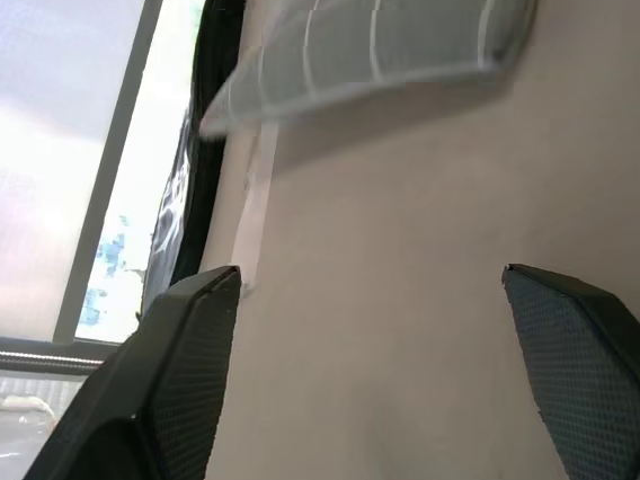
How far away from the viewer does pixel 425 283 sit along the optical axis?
0.124 meters

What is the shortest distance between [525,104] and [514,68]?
0.012 meters

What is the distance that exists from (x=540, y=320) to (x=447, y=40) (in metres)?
0.080

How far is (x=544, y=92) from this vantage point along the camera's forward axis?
10.3 cm

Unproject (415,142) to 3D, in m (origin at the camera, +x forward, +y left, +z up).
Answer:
(0.142, -0.031, 0.031)

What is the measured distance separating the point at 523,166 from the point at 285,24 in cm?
12.0

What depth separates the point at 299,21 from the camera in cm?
17.0

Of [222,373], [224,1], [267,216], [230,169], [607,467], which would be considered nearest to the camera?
[607,467]

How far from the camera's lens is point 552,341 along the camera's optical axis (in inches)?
3.08

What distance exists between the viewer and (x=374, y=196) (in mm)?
158

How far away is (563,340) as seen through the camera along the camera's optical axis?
0.244ft

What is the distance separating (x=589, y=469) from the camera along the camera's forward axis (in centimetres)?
6.8

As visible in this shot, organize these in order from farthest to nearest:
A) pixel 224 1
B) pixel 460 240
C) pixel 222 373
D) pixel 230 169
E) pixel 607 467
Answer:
pixel 224 1
pixel 230 169
pixel 460 240
pixel 222 373
pixel 607 467

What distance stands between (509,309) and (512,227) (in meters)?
0.019

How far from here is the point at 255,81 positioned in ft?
0.660

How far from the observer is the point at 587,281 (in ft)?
0.265

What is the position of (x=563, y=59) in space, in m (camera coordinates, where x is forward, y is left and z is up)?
(0.100, -0.056, 0.041)

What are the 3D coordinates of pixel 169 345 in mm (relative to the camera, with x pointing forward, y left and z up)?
(65, 22, -15)

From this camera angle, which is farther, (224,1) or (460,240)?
(224,1)

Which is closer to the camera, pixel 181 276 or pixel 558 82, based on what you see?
pixel 558 82

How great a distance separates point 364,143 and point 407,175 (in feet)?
0.115

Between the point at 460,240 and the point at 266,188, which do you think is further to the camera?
the point at 266,188

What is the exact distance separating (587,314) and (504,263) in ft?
0.110
